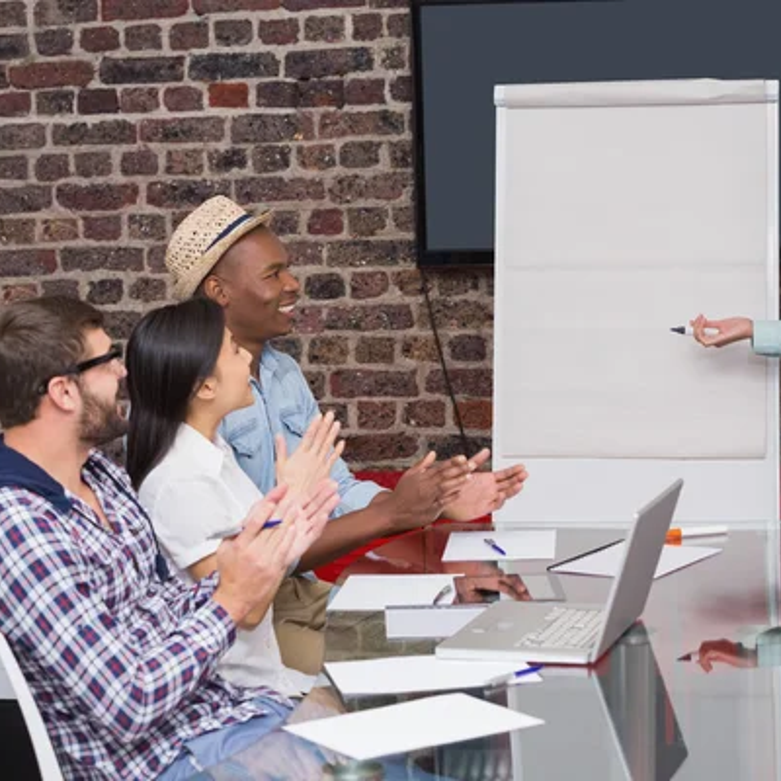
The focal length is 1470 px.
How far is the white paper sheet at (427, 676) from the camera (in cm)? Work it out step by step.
Edges: (329, 680), (529, 667)
True size across the line of sight ≈ 27.0 cm
Size in pixels = √((529 − 329)² + (680 − 667)²) = 200 px
Distance = focal length × true size ÷ size in pixels = 1470 × 27.0 ÷ 200 = 198.4 cm
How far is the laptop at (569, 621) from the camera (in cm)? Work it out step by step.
Edges: (436, 654), (681, 491)
True size across the line of sight ≈ 42.4 cm
Size in pixels = √((681 − 436)² + (654 − 491)²) = 294 px
Distance = focal length × true size ÷ size in pixels = 1470 × 42.4 ÷ 294 = 212.0 cm
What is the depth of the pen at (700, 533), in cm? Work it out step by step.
Edges: (666, 535), (727, 533)
True size across the line of sight ≈ 12.3 cm
Size in pixels = √((727 − 666)² + (535 − 533)²) = 61 px
Distance = focal length × true size ÷ size in pixels = 1470 × 12.3 ÷ 61 = 296.4 cm
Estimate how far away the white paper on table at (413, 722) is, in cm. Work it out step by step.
Edges: (283, 727), (543, 721)
True size across the line of sight ≈ 31.0 cm
Size in pixels = √((543 − 283)² + (727 − 721)²) = 260 px
Distance = focal length × true size ÷ size in pixels = 1470 × 31.0 ÷ 260 = 175.3 cm
